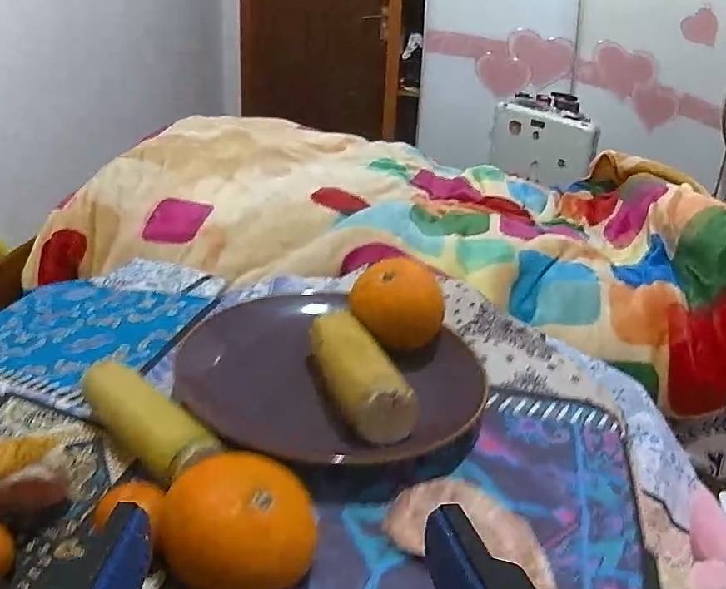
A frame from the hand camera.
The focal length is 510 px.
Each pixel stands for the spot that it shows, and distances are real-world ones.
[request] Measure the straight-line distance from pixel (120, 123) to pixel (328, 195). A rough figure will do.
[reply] approx. 153 cm
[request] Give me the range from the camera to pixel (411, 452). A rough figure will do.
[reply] approx. 24 cm
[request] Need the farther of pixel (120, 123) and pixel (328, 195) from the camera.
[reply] pixel (120, 123)
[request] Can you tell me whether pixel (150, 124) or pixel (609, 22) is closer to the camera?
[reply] pixel (609, 22)
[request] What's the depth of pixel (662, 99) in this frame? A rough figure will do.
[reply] approx. 173 cm
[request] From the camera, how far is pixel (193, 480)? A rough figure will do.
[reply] approx. 18 cm
